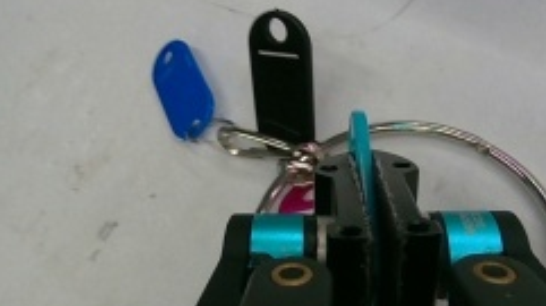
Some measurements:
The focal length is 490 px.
### To tow the blue tag at 182,89 toward the nearer side edge of the picture, do you pull it right?
Options: yes | no
no

### If you average the pixel positions of the black tag at 282,69 and the blue tag at 182,89, is the result to the right or left of the blue tag at 182,89?
Options: right | left
right

